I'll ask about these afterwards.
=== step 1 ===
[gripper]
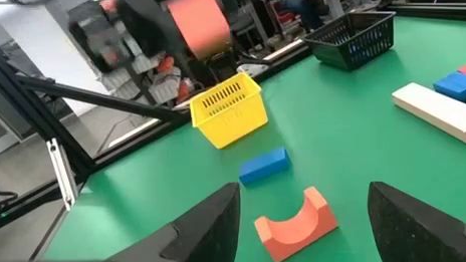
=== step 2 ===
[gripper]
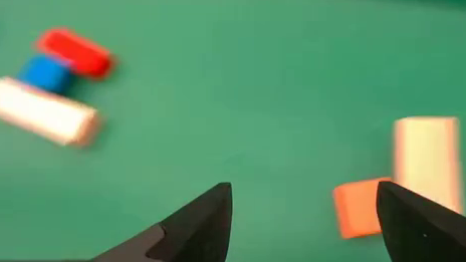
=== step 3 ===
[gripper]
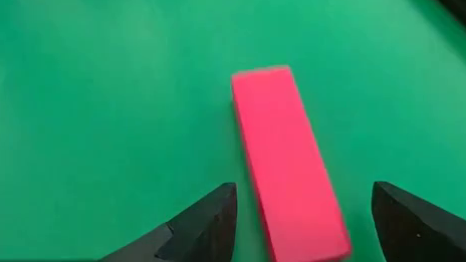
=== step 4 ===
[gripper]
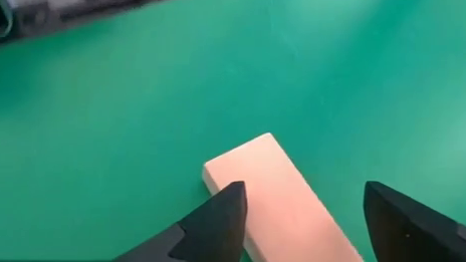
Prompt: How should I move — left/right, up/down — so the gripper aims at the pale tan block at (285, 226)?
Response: left: 0.6 cm; down: 1.2 cm

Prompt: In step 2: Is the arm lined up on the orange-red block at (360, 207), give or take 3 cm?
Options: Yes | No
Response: No

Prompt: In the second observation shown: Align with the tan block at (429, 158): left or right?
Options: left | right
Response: right

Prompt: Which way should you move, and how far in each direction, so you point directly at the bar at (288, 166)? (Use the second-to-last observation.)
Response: left: 0.4 cm; up: 0.6 cm

